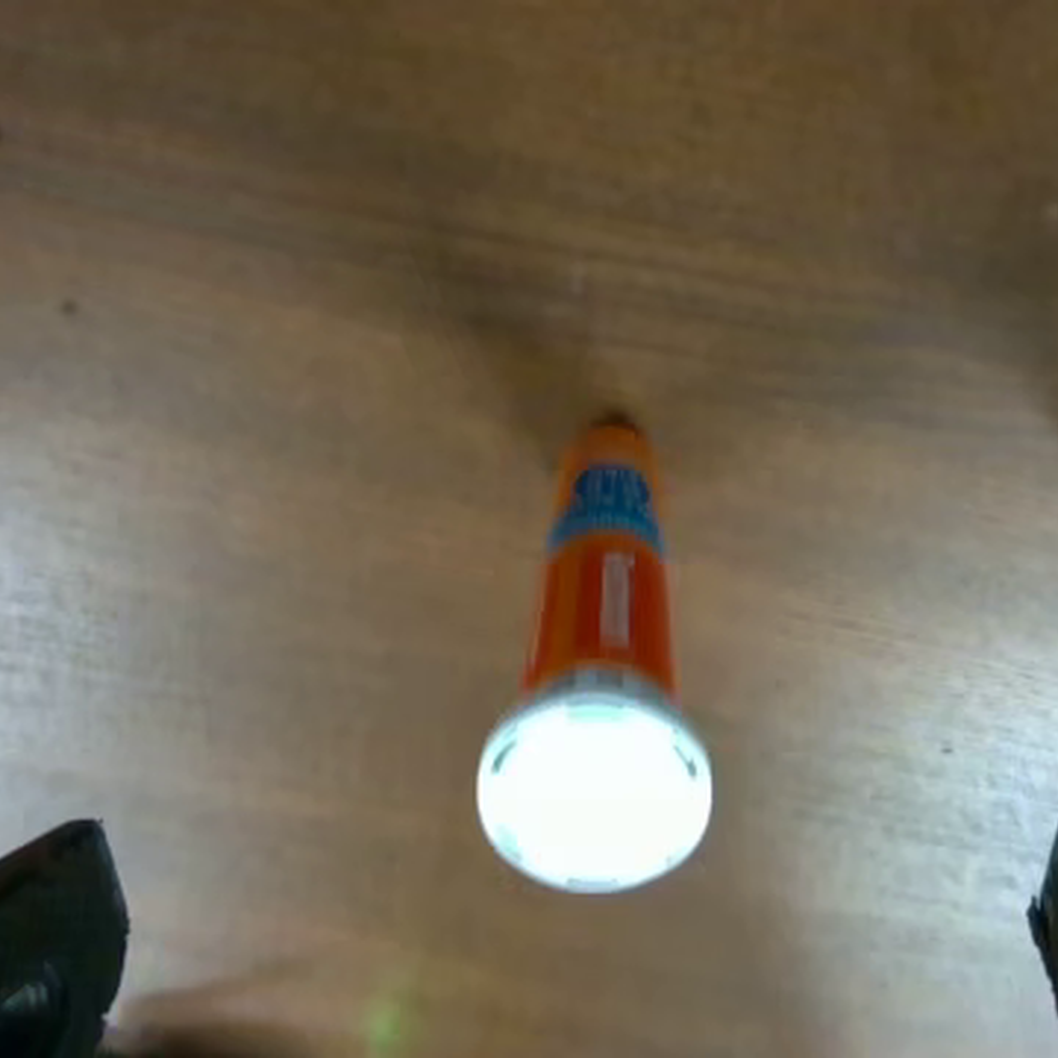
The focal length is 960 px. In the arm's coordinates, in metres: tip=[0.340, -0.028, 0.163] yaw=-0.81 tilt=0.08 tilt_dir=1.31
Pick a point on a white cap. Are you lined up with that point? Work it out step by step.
White cap: at (598, 768)
Going straight down, the gripper lands at: (614, 421)
Offset right in the picture ≈ 0.001 m
Offset up in the picture ≈ -0.016 m
Picture right, in the arm's axes = (cos(yaw), sin(yaw)) = (cos(-0.81), sin(-0.81)) = (0.689, -0.724)
Picture up, in the arm's axes = (-sin(yaw), cos(yaw)) = (0.724, 0.689)
Move = offset right × picture right + offset up × picture up = 0.001 × (0.689, -0.724) + (-0.016) × (0.724, 0.689) = (-0.011, -0.012) m
New position = tip + move = (0.340, -0.028) + (-0.011, -0.012) = (0.329, -0.040) m
Distance to move = √((-0.011)² + (-0.012)²) = 0.016 m
Lined up (within 0.02 m)? 0.016 < 0.02, so yes
